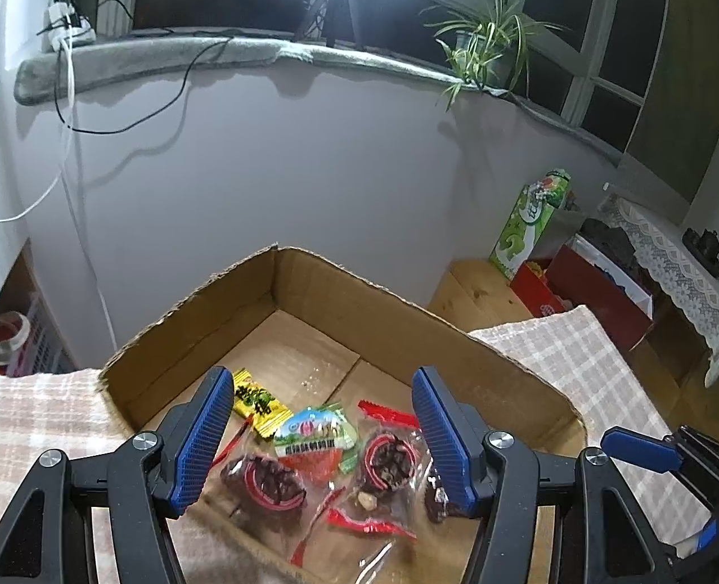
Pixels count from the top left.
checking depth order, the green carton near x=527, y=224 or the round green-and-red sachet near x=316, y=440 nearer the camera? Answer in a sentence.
The round green-and-red sachet is nearer.

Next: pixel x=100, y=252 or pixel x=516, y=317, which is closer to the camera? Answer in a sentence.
The closer one is pixel x=100, y=252.

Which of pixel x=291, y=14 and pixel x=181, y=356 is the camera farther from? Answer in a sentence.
Pixel x=291, y=14 is the farther one.

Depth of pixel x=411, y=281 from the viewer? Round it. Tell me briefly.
Maybe 89 cm.

